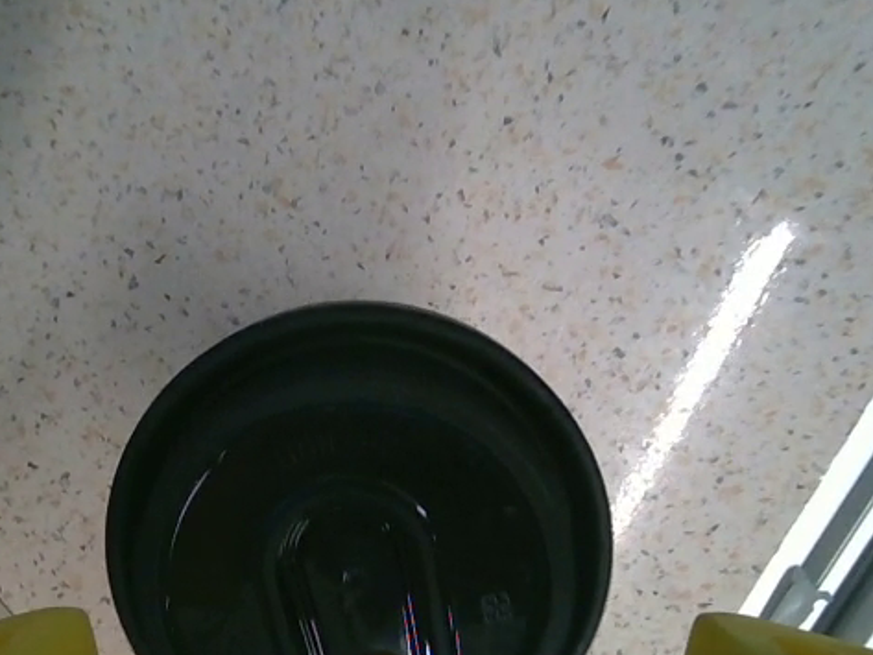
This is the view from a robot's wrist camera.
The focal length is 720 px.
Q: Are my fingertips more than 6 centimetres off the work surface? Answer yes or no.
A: yes
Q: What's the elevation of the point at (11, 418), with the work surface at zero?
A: Its height is 0.0 centimetres.
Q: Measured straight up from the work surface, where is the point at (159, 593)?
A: It's 11.9 centimetres up.
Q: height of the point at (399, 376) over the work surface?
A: It's 11.6 centimetres up.
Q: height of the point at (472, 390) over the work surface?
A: Its height is 11.4 centimetres.
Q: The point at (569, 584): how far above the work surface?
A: Its height is 11.5 centimetres.
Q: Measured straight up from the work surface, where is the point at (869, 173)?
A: Its height is 0.0 centimetres.
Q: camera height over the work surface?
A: It's 22.8 centimetres up.
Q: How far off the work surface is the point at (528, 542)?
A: It's 11.8 centimetres up.
